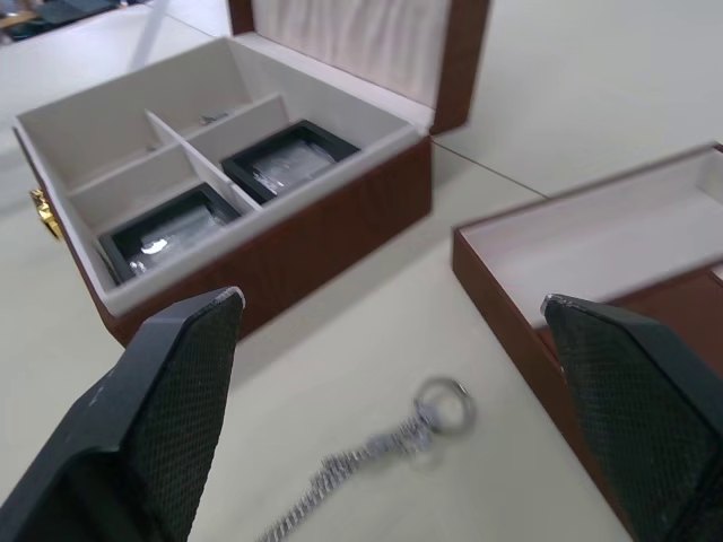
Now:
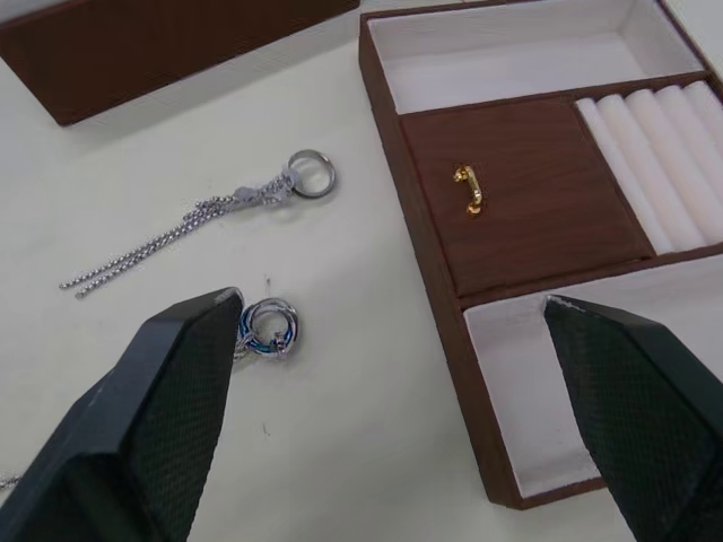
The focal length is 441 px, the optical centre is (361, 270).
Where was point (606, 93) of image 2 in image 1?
out of view
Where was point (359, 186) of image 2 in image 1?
[499, 409]
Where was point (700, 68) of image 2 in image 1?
out of view
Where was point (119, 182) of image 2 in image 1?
[234, 446]
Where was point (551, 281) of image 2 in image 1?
out of view
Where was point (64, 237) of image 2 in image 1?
hidden
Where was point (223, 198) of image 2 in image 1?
[354, 452]
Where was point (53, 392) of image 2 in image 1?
out of view
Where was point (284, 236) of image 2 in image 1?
[433, 490]
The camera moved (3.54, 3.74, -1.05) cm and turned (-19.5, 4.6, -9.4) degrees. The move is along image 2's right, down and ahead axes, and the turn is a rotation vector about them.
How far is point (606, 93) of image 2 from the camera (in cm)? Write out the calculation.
Same point in image 1: out of view, so can't triangulate
Depth ≈ 19.1 cm
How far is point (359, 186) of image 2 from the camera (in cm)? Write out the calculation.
Same point in image 1: (499, 409)
Lens distortion: small
Without the rotation = (499, 409) rotated by (19.5, -4.6, 9.4) degrees = (444, 270)
Shift in x = 444 - 359 = 85 px
Pixels from centre = 444 - 361 = 83 px
Depth = (focal length · move right - pixels from centre · move ahead) / shift = (441 · 3.54 - 83 · (-1.05)) / 85 = (1561.14 - (-87.15)) / 85 = 1648.29 / 85 = 19.4 cm
